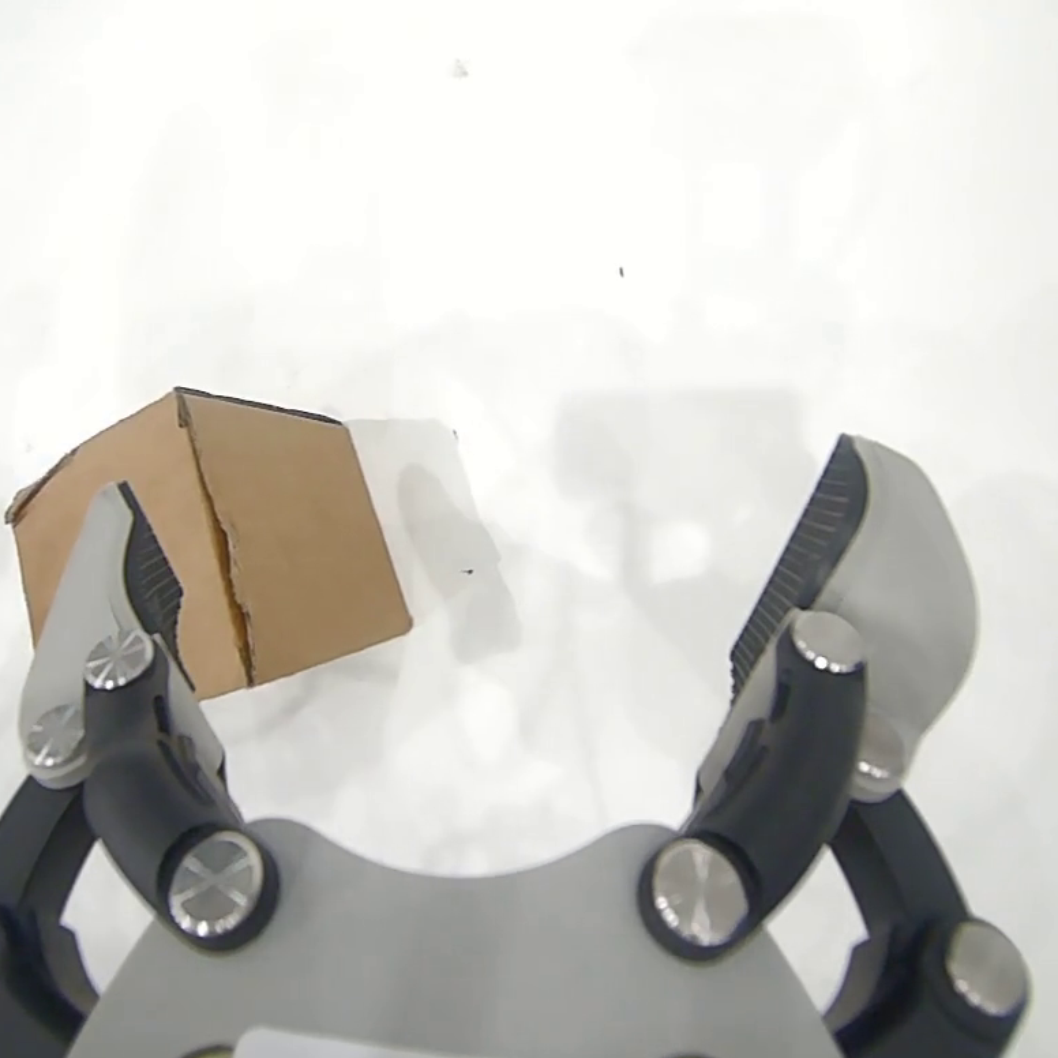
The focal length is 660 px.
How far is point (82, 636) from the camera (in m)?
0.085
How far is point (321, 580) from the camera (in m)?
0.196
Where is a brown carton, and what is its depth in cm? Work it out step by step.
Position in the image: (257, 498)
Endpoints: (149, 405), (241, 686)
Size in the image = sqrt((241 - 149)^2 + (686 - 405)^2) = 296 px
True size: about 7.8 cm
Depth = focal length * true size / size in the image = 660 * 7.8 / 296 = 17.4 cm
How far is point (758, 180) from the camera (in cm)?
19.6
